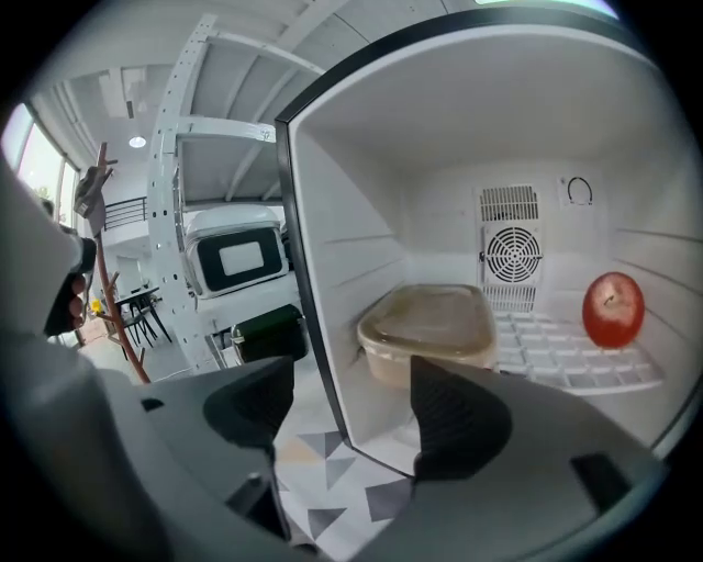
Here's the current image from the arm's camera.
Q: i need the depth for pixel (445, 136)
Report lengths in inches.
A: Maybe 5 in.
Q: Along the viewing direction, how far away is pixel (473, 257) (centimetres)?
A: Close to 22 cm.
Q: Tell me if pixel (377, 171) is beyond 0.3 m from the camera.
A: Nope.
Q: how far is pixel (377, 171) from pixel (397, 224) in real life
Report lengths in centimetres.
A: That's roughly 9 cm.
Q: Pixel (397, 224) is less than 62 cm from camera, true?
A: Yep.
